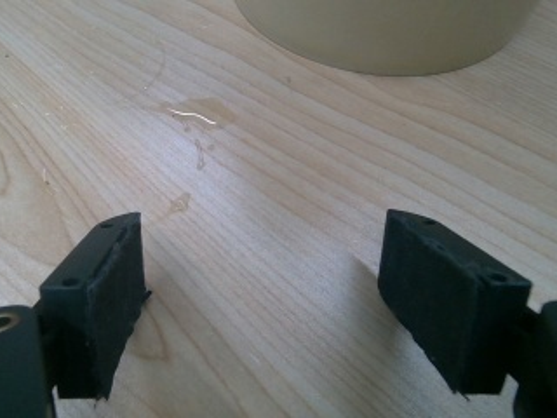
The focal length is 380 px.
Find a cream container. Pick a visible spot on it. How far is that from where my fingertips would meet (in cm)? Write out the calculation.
Where the fingertips would meet: at (259, 230), depth ≈ 11.2 cm
Cream container: at (383, 30), depth ≈ 13.3 cm
Ahead = object depth - fingertip depth = 13.3 - 11.2 = 2.1 cm
Right of the fingertips ≈ 4.6 cm
Down from the fingertips ≈ -6.9 cm
Straight-line distance = √(ahead² + right² + down²) = √(2.1² + 4.6² + (-6.9)²) = 8.6 cm
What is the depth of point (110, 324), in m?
0.068
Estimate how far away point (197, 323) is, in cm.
10.2
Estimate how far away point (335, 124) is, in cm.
13.6
